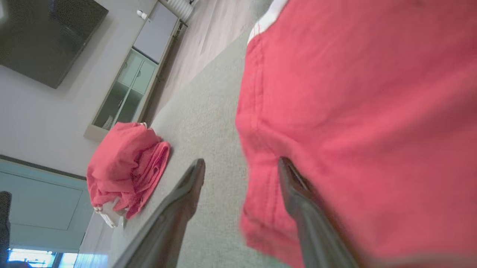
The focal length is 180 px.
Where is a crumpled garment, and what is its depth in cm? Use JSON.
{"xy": [127, 163], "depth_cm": 29.2}
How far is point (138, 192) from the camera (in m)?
0.307
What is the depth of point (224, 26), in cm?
150.4
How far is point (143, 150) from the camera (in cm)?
30.9
